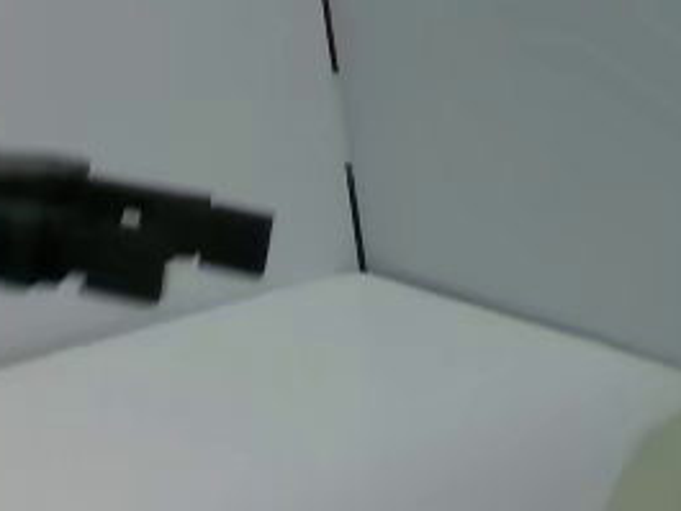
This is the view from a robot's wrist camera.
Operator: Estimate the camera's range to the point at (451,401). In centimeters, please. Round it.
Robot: about 76 centimetres
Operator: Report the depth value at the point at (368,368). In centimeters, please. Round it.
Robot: about 82 centimetres
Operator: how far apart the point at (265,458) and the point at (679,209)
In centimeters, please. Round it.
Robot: about 22 centimetres
